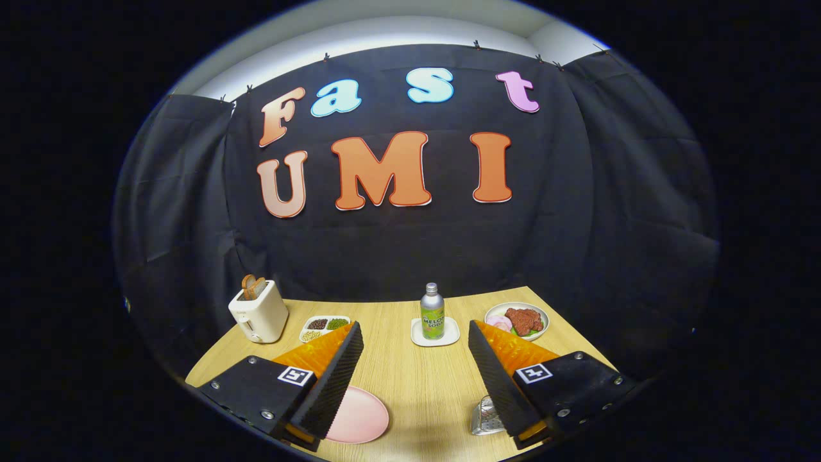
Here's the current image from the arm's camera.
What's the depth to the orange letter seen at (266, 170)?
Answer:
Approximately 741 mm.
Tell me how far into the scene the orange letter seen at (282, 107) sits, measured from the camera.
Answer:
The orange letter seen at (282, 107) sits about 659 mm away.
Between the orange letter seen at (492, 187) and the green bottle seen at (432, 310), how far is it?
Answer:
roughly 564 mm
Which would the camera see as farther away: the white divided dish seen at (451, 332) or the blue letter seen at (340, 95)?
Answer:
The blue letter is deeper.
